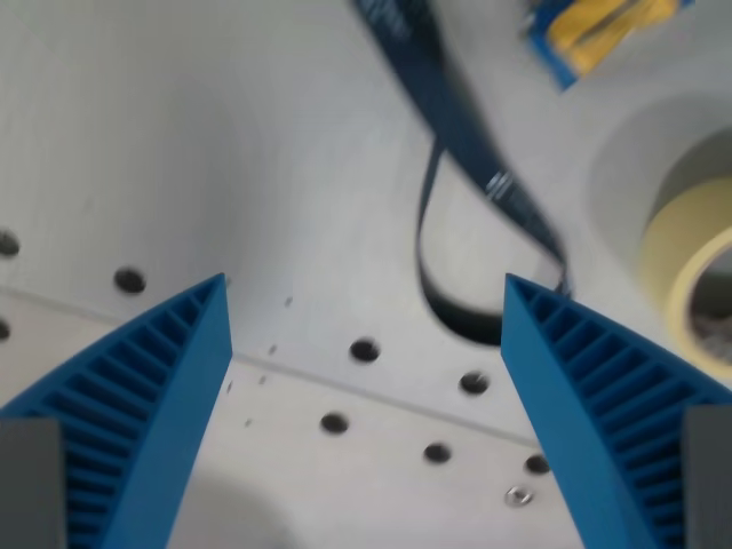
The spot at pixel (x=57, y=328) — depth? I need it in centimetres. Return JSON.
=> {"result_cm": 41}
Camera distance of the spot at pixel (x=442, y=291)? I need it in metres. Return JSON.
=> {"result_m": 0.39}
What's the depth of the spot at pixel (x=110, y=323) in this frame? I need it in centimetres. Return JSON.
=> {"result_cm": 41}
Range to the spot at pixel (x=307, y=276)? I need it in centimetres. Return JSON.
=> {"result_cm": 39}
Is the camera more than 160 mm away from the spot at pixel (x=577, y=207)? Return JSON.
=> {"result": true}
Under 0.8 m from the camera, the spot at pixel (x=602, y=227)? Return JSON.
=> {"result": true}
